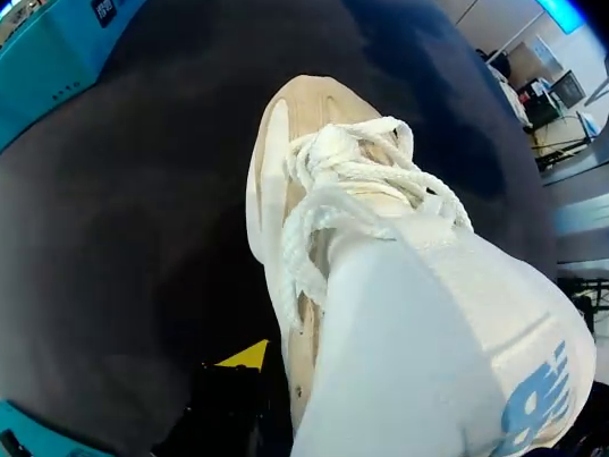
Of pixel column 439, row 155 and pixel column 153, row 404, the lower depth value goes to pixel column 153, row 404.
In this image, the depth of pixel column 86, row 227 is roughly 0.138 metres.
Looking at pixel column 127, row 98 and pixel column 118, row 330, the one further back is pixel column 127, row 98.
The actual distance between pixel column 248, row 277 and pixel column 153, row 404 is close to 0.134 metres.
